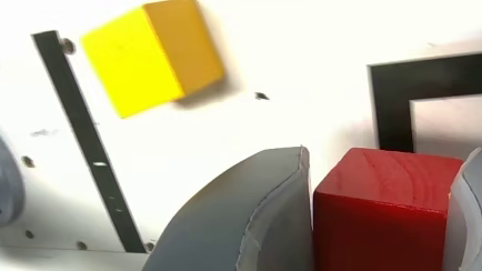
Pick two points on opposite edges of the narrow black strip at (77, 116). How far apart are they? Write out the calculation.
Real size ≈ 14.9 cm
Edge pixels: (43, 32), (133, 252)
Size in pixels = √((133 − 43)² + (252 − 32)²) = 238 px
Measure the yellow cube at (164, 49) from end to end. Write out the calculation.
Real size ≈ 5.5 cm
Edge pixels: (100, 79), (207, 31)
Size in pixels = √((207 − 100)² + (79 − 31)²) = 117 px
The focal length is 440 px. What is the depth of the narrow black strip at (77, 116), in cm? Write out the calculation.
Distance from the camera = focal length × real size / size in pixels = 440 × 14.9 / 238 = 27.5 cm
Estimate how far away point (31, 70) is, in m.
0.259
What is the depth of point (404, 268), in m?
0.123
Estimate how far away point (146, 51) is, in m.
0.183
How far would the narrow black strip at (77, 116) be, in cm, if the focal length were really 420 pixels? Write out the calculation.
Distance from the camera = focal length × real size / size in pixels = 420 × 14.9 / 238 = 26.3 cm
